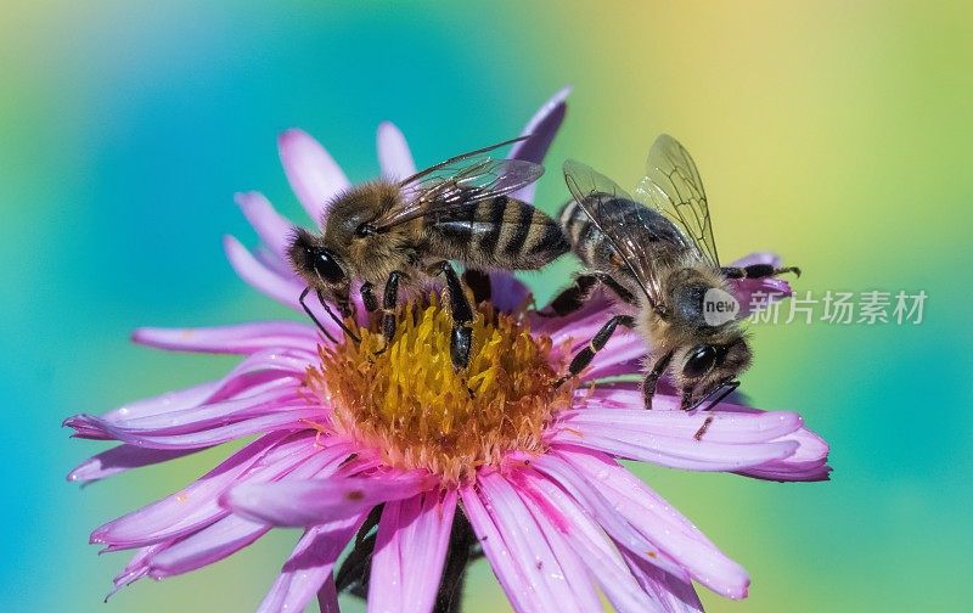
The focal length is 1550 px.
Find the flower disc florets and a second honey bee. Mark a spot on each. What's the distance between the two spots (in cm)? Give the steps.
Flower disc florets: at (442, 395), depth ≈ 6.7 cm
Second honey bee: at (427, 238), depth ≈ 6.9 cm
Difference in the image plane ≈ 0.7 cm
Depth difference = 6.9 - 6.7 = 0.2 cm
Distance = √(difference in the image plane² + depth difference²) = √(0.7² + 0.2²) = 0.7 cm
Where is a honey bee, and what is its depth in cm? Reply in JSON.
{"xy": [658, 274], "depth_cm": 6.9}
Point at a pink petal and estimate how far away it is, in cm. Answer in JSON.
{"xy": [211, 489], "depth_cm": 6.4}
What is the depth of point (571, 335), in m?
0.08
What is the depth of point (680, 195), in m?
0.08
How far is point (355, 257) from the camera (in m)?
0.07
